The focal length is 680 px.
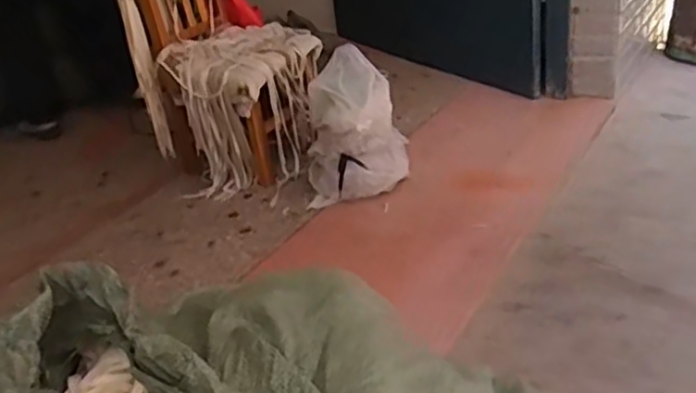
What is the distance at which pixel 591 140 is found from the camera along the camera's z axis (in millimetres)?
1990

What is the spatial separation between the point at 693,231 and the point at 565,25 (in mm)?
837

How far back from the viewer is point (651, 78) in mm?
2445

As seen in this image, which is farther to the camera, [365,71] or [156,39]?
[156,39]

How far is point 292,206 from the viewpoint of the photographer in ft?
5.806

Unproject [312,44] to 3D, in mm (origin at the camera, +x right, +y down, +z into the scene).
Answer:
(-102, -434, 1946)

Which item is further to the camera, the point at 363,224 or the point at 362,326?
the point at 363,224

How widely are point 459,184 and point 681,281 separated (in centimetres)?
57.2

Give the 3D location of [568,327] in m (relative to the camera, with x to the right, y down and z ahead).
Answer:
(0.408, 0.242, 1.263)

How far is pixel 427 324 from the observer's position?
126.9 centimetres

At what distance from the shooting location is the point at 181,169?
204.8 centimetres

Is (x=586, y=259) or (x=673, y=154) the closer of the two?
(x=586, y=259)

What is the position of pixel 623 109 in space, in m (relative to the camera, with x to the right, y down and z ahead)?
(0.870, -0.274, 2.158)

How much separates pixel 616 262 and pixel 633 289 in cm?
13.7

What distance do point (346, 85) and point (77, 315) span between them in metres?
1.113

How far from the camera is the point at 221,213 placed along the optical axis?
1.812 meters

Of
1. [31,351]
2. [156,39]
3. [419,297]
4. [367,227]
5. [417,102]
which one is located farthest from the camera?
[417,102]

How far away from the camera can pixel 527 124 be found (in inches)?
84.93

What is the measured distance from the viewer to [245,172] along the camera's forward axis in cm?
188.7

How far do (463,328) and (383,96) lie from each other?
67.1cm

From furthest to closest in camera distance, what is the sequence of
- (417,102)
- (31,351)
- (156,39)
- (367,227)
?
(417,102) → (156,39) → (367,227) → (31,351)

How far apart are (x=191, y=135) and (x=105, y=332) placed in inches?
55.34

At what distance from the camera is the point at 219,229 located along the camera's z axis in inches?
68.42
